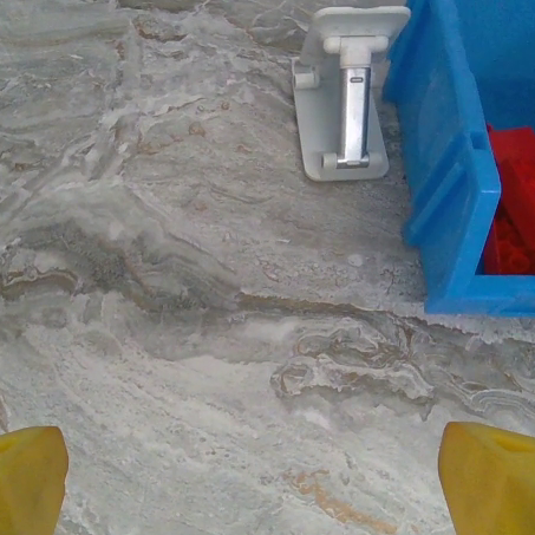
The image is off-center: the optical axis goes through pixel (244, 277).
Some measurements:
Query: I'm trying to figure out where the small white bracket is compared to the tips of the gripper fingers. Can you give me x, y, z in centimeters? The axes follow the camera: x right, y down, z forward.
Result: (6.8, -19.5, 21.8)
